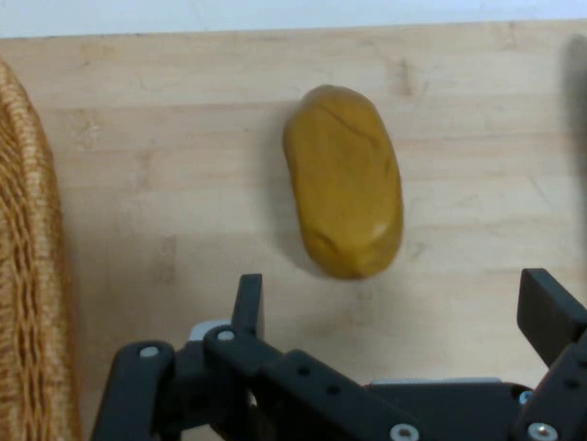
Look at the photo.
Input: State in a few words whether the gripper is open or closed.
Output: The gripper is open.
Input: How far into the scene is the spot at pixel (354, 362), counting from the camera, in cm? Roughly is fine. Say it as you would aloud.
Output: twenty-eight centimetres
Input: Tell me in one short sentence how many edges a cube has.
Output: A cube has 12 edges.
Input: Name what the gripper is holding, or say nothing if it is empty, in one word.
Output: Nothing
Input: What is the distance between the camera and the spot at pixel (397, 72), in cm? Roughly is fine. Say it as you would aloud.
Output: thirty-two centimetres
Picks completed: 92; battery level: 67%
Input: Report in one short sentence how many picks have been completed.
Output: 92 picks have been completed.
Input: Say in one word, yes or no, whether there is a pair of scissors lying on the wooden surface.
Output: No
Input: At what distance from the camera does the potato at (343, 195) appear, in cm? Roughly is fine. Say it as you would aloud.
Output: twenty-five centimetres
